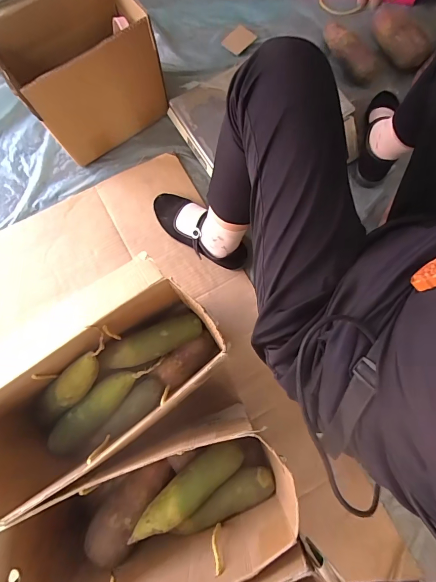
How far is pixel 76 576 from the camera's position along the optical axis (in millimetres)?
568

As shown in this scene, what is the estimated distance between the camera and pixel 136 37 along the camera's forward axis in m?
0.588

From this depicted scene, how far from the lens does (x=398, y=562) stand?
664mm

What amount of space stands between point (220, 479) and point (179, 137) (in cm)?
71.0

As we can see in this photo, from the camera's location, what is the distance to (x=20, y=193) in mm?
804

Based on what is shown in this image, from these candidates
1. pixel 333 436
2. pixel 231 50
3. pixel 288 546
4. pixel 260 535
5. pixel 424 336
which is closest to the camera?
pixel 424 336

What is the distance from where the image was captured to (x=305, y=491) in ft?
2.257

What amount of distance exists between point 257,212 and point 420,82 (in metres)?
0.331

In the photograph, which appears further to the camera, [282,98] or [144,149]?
[144,149]

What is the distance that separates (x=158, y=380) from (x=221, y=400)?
0.483ft

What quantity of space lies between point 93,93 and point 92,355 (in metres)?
0.486

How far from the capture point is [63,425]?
0.622 metres

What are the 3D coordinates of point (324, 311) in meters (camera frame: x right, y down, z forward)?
(0.115, 0.021, 0.372)

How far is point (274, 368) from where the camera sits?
41.3cm

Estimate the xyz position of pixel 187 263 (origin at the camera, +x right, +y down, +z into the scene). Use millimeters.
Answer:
(-66, -65, 766)

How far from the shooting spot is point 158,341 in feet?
2.020

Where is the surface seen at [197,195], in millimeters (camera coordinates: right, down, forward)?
(-45, -220, 773)

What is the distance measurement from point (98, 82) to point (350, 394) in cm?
66.5

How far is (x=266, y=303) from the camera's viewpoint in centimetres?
39.9

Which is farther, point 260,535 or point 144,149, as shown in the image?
point 144,149

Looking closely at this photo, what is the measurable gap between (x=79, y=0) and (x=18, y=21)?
0.115 metres

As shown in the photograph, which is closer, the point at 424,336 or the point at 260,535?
the point at 424,336

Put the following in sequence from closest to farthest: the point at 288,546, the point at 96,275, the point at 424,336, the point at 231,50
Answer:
the point at 424,336 < the point at 288,546 < the point at 96,275 < the point at 231,50
